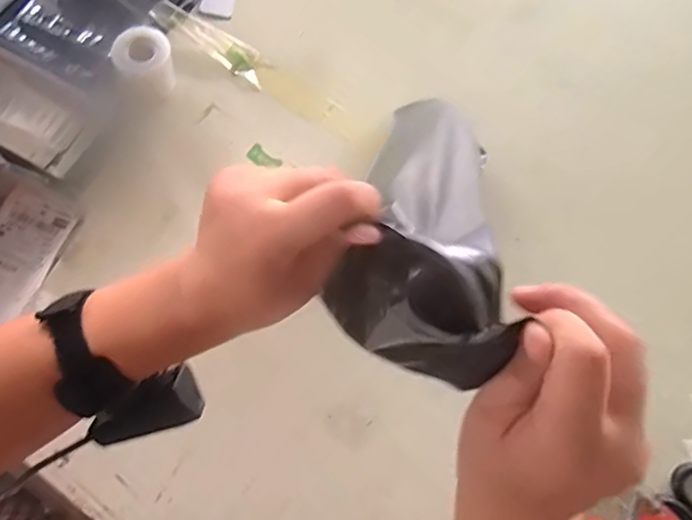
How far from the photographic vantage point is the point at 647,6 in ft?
2.363

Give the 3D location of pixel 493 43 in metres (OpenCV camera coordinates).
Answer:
(0.177, -0.275, 0.719)

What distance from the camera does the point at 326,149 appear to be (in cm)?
64.4

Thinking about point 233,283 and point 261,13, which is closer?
point 233,283

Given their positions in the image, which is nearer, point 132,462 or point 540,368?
point 540,368

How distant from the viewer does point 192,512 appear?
496mm

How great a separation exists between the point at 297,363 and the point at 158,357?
0.277 m

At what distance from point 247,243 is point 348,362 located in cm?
35.0

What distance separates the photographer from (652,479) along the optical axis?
611mm

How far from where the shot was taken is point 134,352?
0.279 m

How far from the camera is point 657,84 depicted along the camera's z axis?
0.698 metres

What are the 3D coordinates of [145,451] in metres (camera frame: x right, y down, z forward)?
(-0.191, 0.178, 0.503)

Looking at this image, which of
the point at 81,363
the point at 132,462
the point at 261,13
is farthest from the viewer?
the point at 261,13

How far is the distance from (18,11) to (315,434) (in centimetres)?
60.6

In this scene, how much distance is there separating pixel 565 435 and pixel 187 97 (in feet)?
1.724

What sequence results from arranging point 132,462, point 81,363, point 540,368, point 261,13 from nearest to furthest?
point 540,368
point 81,363
point 132,462
point 261,13

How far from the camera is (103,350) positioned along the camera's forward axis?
0.277 meters

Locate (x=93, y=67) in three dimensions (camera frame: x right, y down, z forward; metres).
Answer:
(-0.305, -0.232, 0.595)

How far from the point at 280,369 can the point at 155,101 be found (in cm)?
32.6

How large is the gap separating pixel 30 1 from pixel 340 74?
15.94 inches

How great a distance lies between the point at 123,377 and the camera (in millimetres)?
288

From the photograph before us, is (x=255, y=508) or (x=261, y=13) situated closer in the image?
(x=255, y=508)

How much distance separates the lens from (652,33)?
2.320 feet
